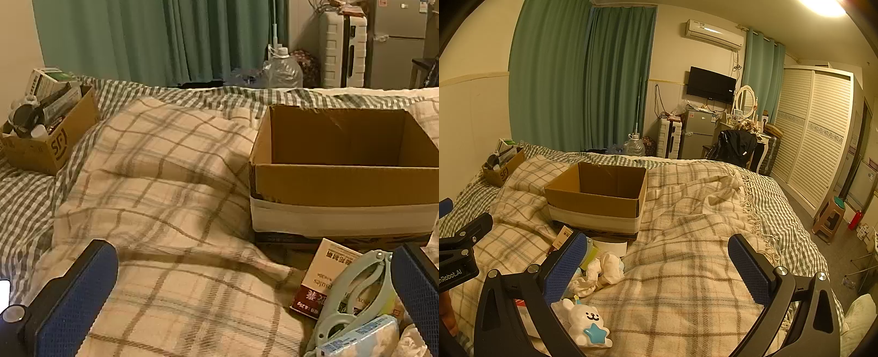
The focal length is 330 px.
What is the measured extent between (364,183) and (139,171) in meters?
0.297

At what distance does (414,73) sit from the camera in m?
1.612

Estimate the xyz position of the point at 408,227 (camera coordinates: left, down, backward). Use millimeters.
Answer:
(-210, 59, -327)

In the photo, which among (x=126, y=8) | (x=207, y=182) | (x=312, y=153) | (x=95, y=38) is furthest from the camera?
(x=126, y=8)

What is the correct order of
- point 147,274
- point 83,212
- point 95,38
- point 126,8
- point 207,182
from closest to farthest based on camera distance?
point 147,274, point 83,212, point 207,182, point 95,38, point 126,8

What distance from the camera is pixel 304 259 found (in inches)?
14.19

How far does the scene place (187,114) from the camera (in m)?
0.570

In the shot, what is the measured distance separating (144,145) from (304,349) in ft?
1.148

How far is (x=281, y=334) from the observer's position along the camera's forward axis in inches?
10.01

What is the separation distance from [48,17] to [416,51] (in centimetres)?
215.1

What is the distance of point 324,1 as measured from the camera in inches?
81.66

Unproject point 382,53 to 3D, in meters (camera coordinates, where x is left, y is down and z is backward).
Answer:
(-1.068, -0.814, -1.880)

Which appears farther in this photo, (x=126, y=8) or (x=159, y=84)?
(x=159, y=84)

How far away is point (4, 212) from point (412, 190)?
62.2 centimetres

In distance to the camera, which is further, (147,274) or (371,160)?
(371,160)

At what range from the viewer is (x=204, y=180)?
1.456 feet

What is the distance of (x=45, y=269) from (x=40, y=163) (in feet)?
1.151

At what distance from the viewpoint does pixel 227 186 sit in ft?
1.435

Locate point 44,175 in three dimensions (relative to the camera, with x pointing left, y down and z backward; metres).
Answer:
(0.361, 0.001, -0.617)

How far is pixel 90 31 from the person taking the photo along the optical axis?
1249 mm

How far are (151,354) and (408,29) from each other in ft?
7.534

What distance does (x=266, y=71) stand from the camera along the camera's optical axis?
181.3 cm

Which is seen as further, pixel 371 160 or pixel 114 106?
pixel 114 106
